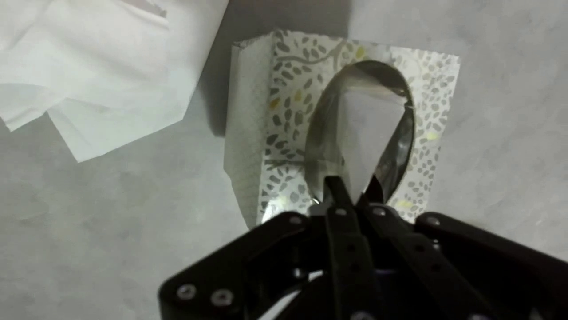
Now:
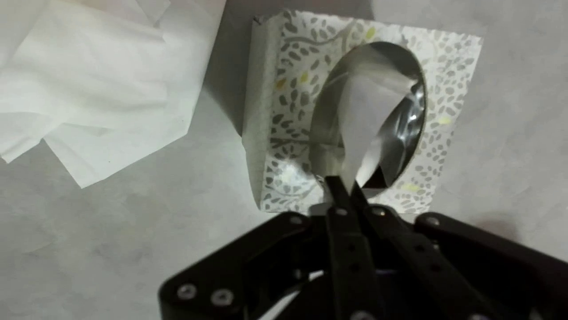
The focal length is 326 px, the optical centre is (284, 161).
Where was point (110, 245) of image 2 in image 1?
[100, 219]
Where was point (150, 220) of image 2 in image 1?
[140, 198]
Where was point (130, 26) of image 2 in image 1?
[138, 12]
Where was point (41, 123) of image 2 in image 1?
[46, 96]
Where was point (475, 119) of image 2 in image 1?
[456, 130]
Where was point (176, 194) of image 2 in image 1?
[168, 176]
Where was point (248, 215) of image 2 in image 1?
[234, 203]
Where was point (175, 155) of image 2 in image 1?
[170, 138]
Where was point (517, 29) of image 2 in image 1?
[500, 49]
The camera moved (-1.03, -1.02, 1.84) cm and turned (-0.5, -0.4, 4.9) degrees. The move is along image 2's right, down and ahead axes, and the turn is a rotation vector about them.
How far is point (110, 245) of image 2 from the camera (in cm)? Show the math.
Same point in image 1: (100, 219)
Lens distortion: small
Without the rotation = (100, 219) rotated by (0.5, 0.4, -4.9) degrees = (109, 231)
Parallax in y = 231 - 245 = -14 px
Pixels from centre = 231 - 161 = 70 px
Depth = (focal length * move down - pixels from centre * move ahead) / parallax = (326 * (-1.02) - 70 * 1.84) / (-14) = (-332.52 - 128.8) / (-14) = -461.32 / (-14) = 33.0 cm
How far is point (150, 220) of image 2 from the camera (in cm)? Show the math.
Same point in image 1: (140, 198)
Lens distortion: small
Without the rotation = (140, 198) rotated by (0.5, 0.4, -4.9) degrees = (146, 207)
Parallax in y = 207 - 220 = -13 px
Pixels from centre = 207 - 161 = 46 px
Depth = (focal length * move down - pixels from centre * move ahead) / parallax = (326 * (-1.02) - 46 * 1.84) / (-13) = (-332.52 - 84.64) / (-13) = -417.16 / (-13) = 32.1 cm
